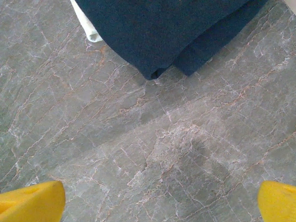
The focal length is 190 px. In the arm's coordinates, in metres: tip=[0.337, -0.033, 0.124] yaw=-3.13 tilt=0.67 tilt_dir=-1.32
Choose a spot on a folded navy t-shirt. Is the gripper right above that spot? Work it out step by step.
Folded navy t-shirt: at (163, 29)
Where the gripper would land: (180, 171)
Gap right in the picture: about -0.005 m
Gap up in the picture: about 0.112 m
Picture right, in the arm's axes = (cos(yaw), sin(yaw)) = (cos(-3.13), sin(-3.13)) = (-1.000, -0.012)
Picture up, in the arm's axes = (-sin(yaw), cos(yaw)) = (0.012, -1.000)
Move = gap right * picture right + gap up * picture up = -0.005 * (-1.000, -0.012) + 0.112 * (0.012, -1.000) = (0.006, -0.112) m
Target = tip + move = (0.337, -0.033) + (0.006, -0.112) = (0.343, -0.145) m
Length of the move = sqrt(0.006^2 + (-0.112)^2) = 0.112 m
Lined up (within 0.02 m)? 0.112 >= 0.02, so no
